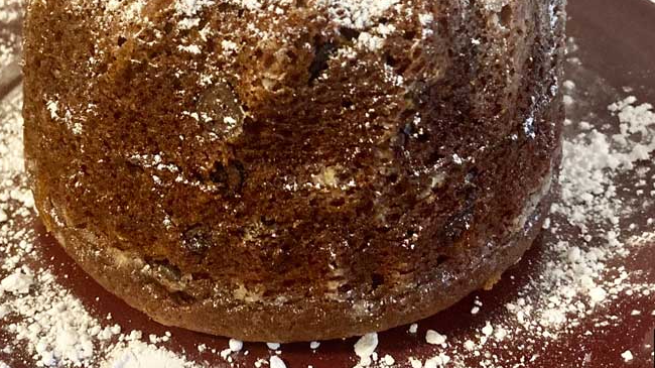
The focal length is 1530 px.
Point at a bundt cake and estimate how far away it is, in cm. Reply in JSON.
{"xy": [292, 66], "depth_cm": 44.1}
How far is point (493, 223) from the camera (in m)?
0.480
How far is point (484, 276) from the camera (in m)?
0.486
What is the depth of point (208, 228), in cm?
46.4
